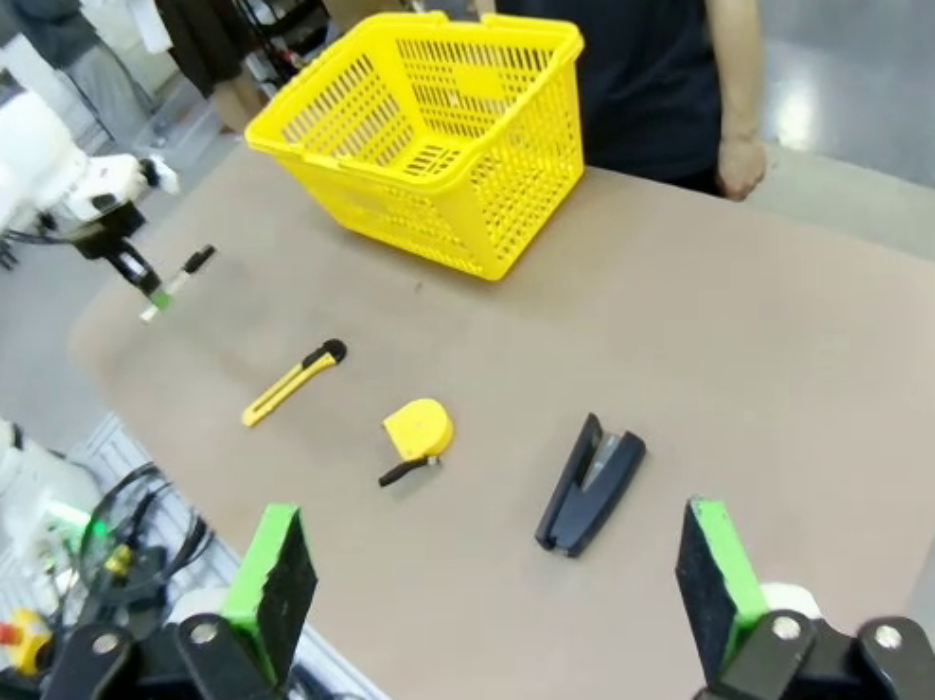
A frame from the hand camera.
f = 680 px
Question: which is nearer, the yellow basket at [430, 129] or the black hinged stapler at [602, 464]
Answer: The black hinged stapler

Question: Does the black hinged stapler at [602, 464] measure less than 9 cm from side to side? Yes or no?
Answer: Yes

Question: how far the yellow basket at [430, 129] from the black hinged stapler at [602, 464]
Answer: 56.8 cm

